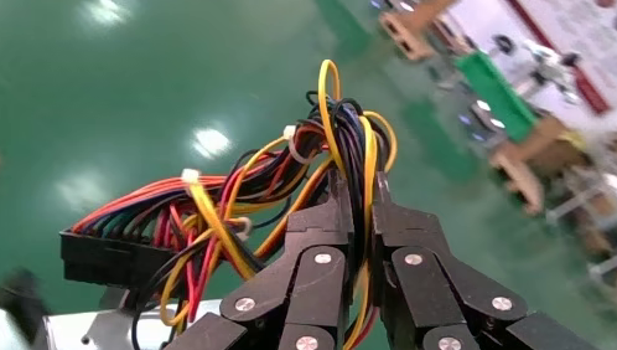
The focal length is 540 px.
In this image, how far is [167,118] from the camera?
2.40 meters

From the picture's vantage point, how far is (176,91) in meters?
2.56

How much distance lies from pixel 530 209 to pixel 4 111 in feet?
16.72

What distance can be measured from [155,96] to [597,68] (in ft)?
17.66

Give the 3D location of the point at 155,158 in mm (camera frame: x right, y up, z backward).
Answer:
(-619, 67, -2213)

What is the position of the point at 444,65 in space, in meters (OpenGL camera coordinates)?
(1.466, 1.181, -5.805)

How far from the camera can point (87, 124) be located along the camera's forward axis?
204.7 centimetres

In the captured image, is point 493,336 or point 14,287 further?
point 14,287

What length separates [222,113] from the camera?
8.922 feet

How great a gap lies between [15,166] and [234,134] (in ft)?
3.70

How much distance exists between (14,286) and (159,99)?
201.8 cm

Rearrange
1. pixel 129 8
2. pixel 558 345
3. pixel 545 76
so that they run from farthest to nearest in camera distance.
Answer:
pixel 545 76
pixel 129 8
pixel 558 345

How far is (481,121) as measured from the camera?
5799 mm

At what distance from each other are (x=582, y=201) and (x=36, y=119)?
18.544 feet

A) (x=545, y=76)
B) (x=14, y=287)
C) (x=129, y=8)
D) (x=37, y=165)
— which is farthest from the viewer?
(x=545, y=76)

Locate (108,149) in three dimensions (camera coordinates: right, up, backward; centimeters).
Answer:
(-75.4, 9.5, -206.0)

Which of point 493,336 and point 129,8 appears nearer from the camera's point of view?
point 493,336

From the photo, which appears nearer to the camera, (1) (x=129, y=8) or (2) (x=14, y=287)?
(2) (x=14, y=287)

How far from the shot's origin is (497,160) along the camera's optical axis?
5693 millimetres

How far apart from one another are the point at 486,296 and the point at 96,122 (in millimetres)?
2168

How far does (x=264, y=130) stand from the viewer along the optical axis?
2.91 m

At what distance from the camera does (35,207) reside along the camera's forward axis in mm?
1699

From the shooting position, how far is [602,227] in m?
5.91
